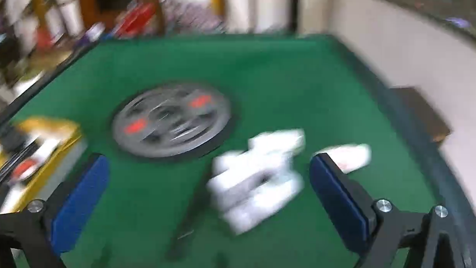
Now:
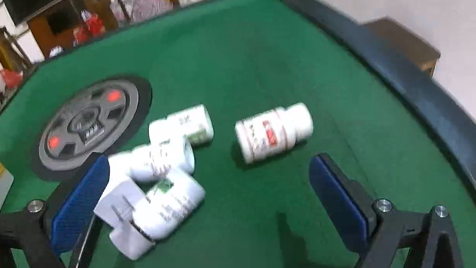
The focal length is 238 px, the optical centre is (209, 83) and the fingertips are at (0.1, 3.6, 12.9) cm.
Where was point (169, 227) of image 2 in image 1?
[249, 224]
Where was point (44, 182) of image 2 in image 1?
[123, 161]
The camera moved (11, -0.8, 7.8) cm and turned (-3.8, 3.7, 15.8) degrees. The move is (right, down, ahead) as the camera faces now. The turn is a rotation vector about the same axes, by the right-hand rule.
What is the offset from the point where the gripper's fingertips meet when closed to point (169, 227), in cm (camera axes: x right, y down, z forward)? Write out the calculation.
Match in image 1: (249, 224)
Lens distortion: too large to triangulate
Depth by eye: about 14.7 cm
Right of the camera: about -2.9 cm
Down from the camera: about 10.3 cm
From the fingertips = (right, down, depth) - fingertips = (-2.9, 10.3, 14.7) - (0.1, 3.6, 12.9) = (-3.0, 6.7, 1.8) cm
Between the fingers? no
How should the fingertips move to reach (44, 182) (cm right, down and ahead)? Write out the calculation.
Match in image 1: (123, 161)
Lens distortion: too large to triangulate
Depth by eye: about 23.5 cm
Right of the camera: about -21.5 cm
Down from the camera: about 12.8 cm
From the fingertips = (right, down, depth) - fingertips = (-21.5, 12.8, 23.5) - (0.1, 3.6, 12.9) = (-21.6, 9.2, 10.6) cm
Between the fingers? no
